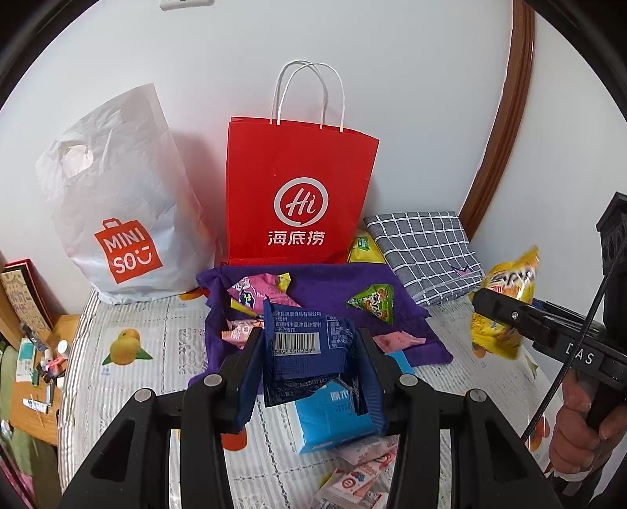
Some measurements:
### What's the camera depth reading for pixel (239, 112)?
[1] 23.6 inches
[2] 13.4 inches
[2]

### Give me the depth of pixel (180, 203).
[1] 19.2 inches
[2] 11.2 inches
[2]

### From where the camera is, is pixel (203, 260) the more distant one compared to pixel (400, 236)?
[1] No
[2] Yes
[1]

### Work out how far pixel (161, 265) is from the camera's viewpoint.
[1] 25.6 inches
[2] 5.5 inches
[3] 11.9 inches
[3]

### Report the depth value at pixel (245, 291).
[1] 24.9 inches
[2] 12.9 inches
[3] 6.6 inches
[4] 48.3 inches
[2]

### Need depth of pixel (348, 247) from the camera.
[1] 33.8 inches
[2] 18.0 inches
[2]

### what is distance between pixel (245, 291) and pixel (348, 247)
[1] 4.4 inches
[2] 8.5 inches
[2]

